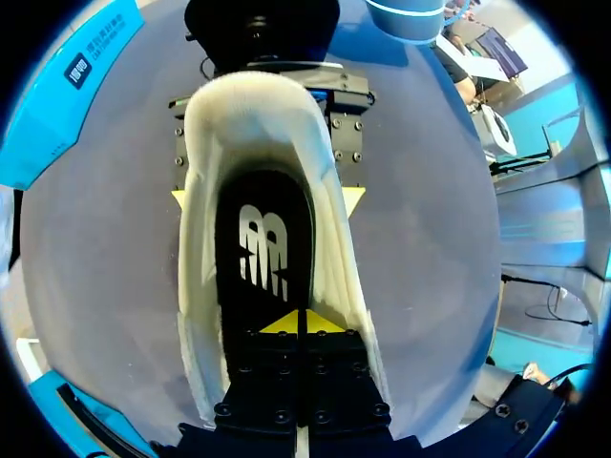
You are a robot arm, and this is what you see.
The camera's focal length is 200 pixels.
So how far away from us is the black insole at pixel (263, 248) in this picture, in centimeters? 11.8 centimeters, roughly.
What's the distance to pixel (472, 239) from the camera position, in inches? I'd say 7.8 inches.
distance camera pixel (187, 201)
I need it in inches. Estimated at 2.6 inches.
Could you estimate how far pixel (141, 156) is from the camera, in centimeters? Estimated at 14.2 centimeters.
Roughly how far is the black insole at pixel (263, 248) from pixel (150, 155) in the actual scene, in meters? 0.154 meters
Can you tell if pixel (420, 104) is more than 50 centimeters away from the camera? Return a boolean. False
